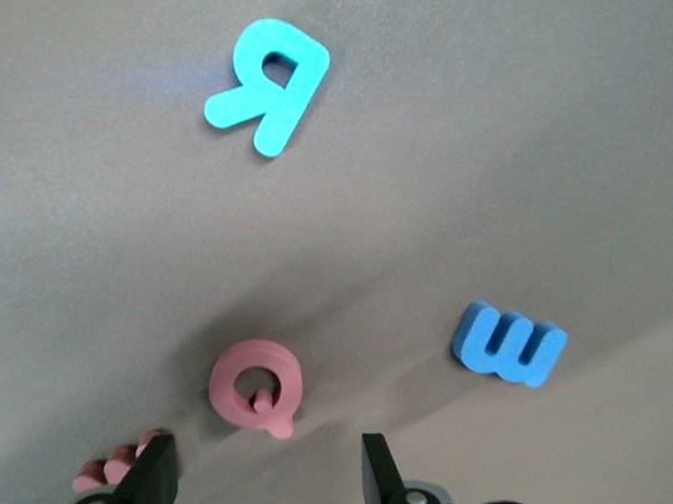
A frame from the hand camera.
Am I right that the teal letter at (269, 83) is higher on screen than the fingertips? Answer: yes
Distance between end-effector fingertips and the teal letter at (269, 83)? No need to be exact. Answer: 0.12 metres
